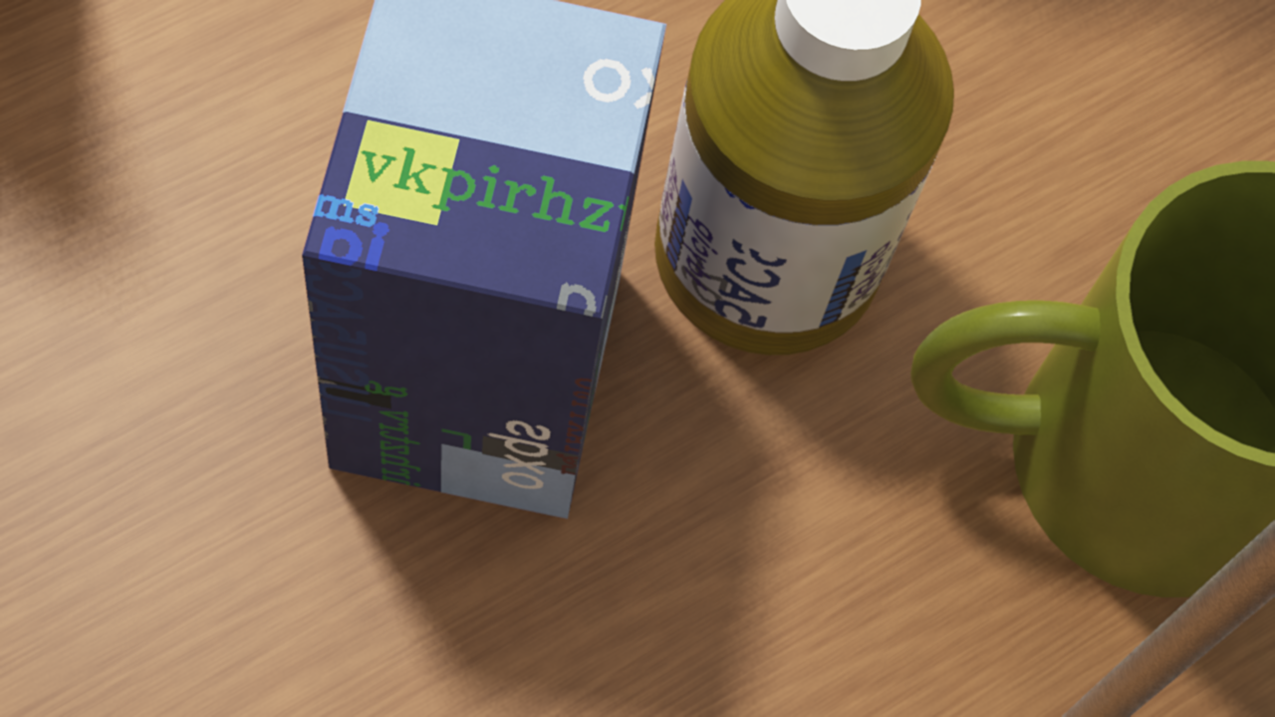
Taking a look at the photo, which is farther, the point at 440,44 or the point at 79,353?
the point at 79,353

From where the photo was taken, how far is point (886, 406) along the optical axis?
0.559 meters

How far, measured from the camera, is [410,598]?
0.527m

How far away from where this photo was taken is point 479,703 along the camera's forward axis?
51.8 centimetres

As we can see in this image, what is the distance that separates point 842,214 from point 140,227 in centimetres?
19.2

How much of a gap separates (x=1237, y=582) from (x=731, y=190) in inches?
6.38

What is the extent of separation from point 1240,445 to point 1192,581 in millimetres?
80

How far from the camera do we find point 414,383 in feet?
1.565

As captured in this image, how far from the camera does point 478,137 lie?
441mm

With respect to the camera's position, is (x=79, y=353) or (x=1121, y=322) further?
(x=79, y=353)

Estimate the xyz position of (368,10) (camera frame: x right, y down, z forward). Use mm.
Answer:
(-75, -97, 594)

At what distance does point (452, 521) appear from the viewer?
536mm

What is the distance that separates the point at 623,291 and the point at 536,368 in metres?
0.112

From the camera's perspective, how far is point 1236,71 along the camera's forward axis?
24.07 inches

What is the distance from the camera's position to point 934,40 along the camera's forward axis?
49.8 cm

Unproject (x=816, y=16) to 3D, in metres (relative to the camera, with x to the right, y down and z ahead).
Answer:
(0.038, -0.073, 0.457)

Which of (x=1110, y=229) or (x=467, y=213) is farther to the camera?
(x=1110, y=229)
